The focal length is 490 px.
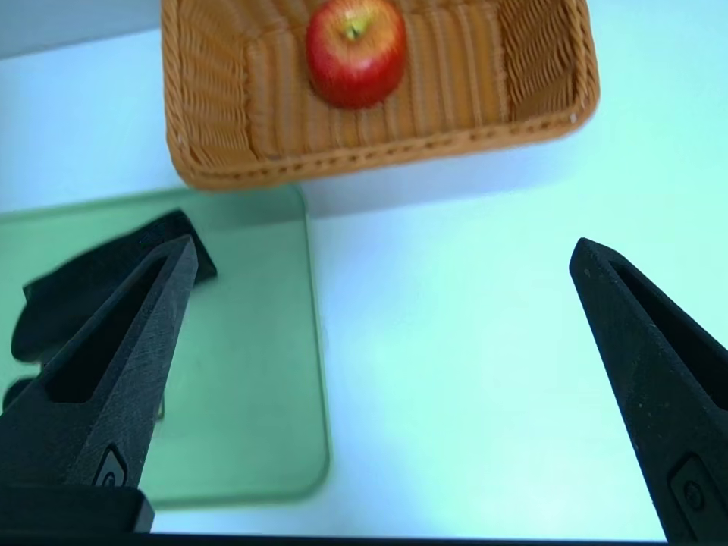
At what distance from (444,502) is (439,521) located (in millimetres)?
15

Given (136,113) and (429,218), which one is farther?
(136,113)

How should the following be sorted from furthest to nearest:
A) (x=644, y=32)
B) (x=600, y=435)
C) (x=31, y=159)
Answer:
1. (x=31, y=159)
2. (x=644, y=32)
3. (x=600, y=435)

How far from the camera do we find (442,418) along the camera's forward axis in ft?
1.273

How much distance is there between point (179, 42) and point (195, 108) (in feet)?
0.159

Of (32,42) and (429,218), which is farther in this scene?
(32,42)

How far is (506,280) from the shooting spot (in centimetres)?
40.0

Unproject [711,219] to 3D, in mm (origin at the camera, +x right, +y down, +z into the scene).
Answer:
(270, -42, 395)

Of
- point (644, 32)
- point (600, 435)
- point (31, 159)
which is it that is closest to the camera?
point (600, 435)

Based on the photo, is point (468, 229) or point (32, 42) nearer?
point (468, 229)

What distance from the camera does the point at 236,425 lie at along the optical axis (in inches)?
15.70

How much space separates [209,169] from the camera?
0.342 metres

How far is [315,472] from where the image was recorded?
0.389 meters

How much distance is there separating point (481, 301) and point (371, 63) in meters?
0.201

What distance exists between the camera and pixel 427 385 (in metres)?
0.392

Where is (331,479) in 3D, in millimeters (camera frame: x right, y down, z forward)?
(-26, 164, 388)

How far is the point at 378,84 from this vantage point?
37.0cm

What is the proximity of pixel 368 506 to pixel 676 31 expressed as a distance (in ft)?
1.520

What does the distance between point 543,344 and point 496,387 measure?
5.0 centimetres

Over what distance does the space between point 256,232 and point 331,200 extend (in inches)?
2.76

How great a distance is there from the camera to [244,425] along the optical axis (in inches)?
15.68

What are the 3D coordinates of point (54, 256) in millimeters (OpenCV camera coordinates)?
(-282, -15, 434)

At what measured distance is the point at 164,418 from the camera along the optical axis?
40.5cm
